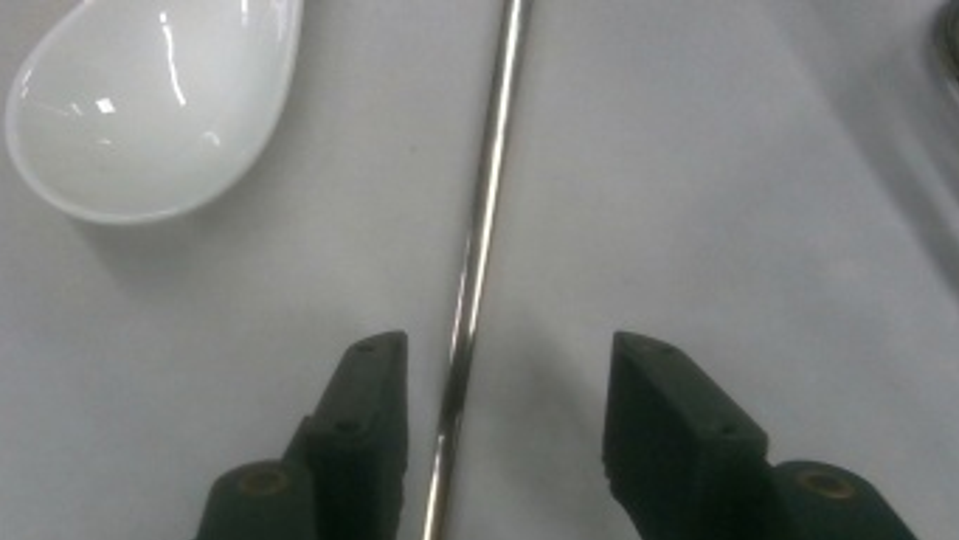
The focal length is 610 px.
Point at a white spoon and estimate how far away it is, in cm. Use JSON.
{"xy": [150, 85], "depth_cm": 10.9}
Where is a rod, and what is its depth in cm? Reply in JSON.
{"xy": [490, 147], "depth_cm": 12.6}
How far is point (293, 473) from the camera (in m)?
0.070
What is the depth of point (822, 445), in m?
0.131
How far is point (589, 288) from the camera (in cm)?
12.8
